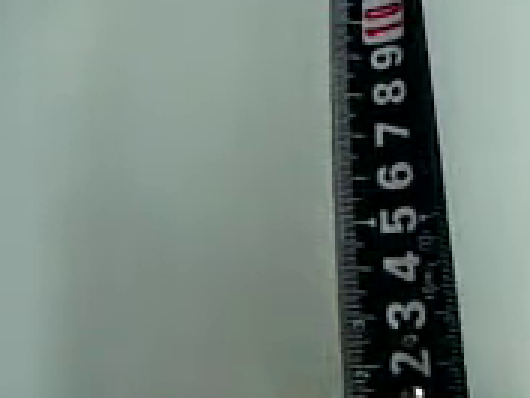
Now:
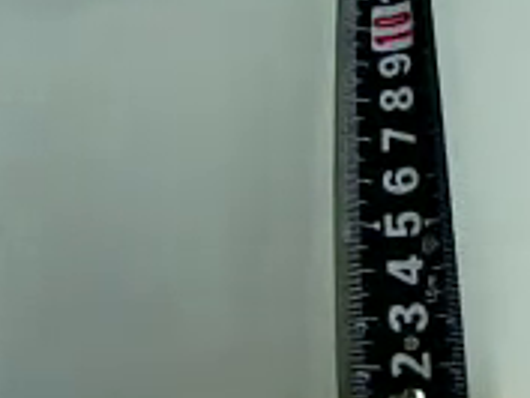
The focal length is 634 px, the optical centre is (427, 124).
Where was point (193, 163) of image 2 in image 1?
[195, 122]
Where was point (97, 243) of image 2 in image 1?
[107, 205]
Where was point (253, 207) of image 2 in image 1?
[252, 162]
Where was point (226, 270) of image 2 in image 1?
[227, 224]
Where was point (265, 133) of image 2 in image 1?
[262, 89]
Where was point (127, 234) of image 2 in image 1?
[134, 195]
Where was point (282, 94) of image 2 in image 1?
[279, 51]
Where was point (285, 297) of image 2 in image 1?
[284, 247]
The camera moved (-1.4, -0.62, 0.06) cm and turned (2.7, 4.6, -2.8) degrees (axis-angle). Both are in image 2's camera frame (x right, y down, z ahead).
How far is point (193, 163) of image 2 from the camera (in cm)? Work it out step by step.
Same point in image 1: (195, 122)
Lens distortion: too large to triangulate
Depth ≈ 14.9 cm
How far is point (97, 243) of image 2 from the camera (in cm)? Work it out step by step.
Same point in image 1: (107, 205)
Lens distortion: too large to triangulate
Depth ≈ 13.9 cm
